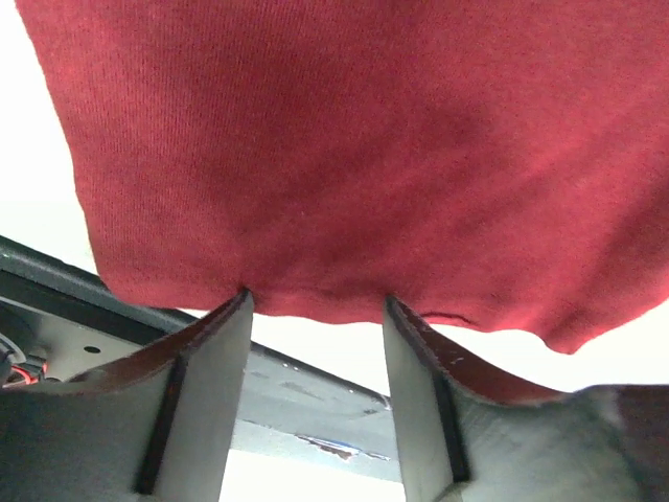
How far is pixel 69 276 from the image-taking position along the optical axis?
138mm

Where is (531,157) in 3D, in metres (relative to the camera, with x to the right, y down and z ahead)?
(0.053, -0.025, 0.108)

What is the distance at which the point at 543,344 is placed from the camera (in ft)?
0.609

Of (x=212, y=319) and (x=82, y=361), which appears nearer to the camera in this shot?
(x=212, y=319)

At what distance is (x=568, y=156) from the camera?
0.355 feet

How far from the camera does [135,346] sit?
0.520ft

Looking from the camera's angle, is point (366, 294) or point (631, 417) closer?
point (631, 417)

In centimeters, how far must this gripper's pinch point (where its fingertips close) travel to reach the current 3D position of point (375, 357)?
6.0

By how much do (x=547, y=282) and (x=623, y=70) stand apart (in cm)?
7.7

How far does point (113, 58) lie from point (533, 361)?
0.207 metres

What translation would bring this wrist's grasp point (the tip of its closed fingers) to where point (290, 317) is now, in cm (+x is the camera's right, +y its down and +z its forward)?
(-1.1, 0.8, 1.5)

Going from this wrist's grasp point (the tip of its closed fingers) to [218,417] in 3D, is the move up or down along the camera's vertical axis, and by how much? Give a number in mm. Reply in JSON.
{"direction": "down", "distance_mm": 24}

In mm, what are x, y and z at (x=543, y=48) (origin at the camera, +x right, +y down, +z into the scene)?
(44, -43, 86)

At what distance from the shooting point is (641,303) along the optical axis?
0.142 m

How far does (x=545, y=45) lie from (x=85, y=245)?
13.6 centimetres

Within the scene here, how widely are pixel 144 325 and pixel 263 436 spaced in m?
0.135

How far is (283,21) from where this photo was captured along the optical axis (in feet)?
0.259

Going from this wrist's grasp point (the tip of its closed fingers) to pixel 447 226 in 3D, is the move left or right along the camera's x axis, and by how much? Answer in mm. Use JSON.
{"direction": "right", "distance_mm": 41}

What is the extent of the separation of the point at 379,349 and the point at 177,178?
0.399 ft

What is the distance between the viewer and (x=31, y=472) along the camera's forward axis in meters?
0.045

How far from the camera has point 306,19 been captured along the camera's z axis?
79 mm

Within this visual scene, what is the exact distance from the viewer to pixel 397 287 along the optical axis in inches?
5.67

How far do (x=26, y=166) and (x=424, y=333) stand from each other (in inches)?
4.35

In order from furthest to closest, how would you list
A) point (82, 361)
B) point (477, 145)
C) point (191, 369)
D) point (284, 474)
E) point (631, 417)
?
point (284, 474), point (82, 361), point (477, 145), point (191, 369), point (631, 417)

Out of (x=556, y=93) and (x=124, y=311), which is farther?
(x=124, y=311)

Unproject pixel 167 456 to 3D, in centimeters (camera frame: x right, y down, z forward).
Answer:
(-2.9, 3.6, 7.2)

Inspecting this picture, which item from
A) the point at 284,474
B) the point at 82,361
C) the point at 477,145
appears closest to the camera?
the point at 477,145
